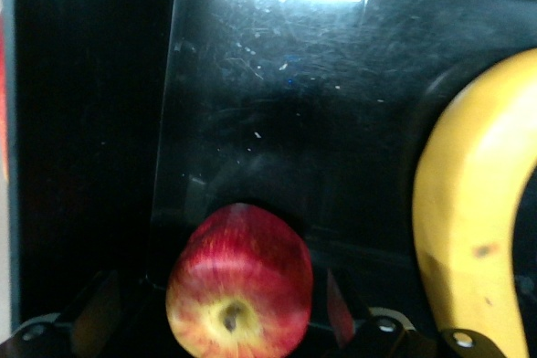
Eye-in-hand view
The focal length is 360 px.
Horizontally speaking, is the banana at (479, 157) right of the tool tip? yes
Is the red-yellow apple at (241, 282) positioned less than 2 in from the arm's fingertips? yes
